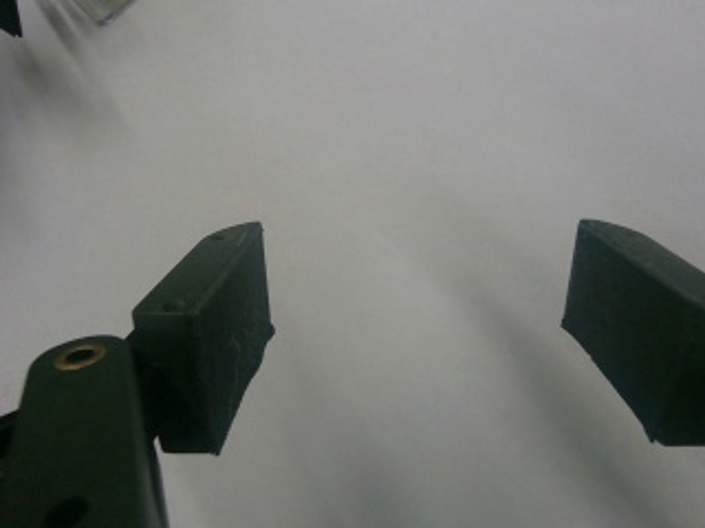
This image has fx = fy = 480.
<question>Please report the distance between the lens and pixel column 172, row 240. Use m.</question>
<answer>0.215 metres, roughly.</answer>
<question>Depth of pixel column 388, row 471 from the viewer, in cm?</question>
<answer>Estimated at 14.6 centimetres.</answer>
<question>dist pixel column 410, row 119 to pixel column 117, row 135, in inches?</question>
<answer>~6.3 inches</answer>
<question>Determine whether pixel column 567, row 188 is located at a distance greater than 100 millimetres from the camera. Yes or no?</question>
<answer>yes</answer>
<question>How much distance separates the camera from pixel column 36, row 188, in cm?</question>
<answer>Depth: 26.6 centimetres.</answer>
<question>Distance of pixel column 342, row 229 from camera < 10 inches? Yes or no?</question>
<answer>yes</answer>
